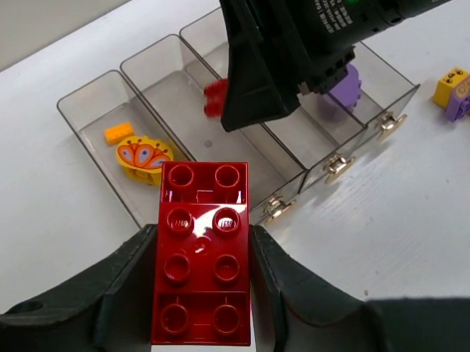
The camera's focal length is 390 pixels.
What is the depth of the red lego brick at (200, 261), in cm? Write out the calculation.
True span ≈ 6.0 cm
Edge pixels: (200, 162), (200, 343)
Span in pixels = 343 − 162 = 181 px
Depth = focal length × true span / span in pixels = 390 × 6.0 / 181 = 12.9 cm
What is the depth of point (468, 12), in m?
0.525
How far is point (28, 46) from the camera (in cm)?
51.0
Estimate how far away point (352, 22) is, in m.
0.234
